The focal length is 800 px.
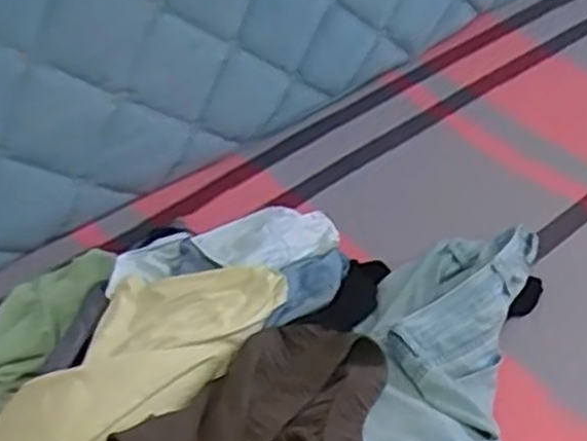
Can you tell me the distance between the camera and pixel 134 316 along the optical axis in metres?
1.011

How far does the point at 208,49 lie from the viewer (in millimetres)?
1257

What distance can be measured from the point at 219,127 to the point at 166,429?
0.594 metres

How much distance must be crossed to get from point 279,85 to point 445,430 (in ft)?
2.252

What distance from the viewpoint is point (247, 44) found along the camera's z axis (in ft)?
4.239

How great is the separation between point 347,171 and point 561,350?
479 mm

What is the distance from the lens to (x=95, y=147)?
1240mm

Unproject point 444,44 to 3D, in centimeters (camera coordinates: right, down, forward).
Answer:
(28.8, -33.1, 152.8)

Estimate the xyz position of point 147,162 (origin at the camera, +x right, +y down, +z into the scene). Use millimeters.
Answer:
(-229, -89, 1296)

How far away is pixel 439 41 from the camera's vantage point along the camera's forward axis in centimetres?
152.2

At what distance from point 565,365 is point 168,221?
658 millimetres

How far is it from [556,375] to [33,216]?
0.807m

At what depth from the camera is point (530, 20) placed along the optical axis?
1.569 m

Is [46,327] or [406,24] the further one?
[406,24]

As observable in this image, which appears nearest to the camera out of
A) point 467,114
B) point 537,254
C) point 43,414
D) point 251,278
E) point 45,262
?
point 43,414

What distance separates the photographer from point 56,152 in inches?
47.63

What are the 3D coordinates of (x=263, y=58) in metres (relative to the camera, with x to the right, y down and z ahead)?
(-0.046, -0.260, 1.322)

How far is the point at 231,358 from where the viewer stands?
3.161 feet

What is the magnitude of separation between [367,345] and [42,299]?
1.578ft

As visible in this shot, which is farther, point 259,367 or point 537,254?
point 537,254

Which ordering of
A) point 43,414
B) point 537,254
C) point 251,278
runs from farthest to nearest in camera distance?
point 537,254, point 251,278, point 43,414

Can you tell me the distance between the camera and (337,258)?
1116 mm

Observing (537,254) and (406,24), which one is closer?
(537,254)
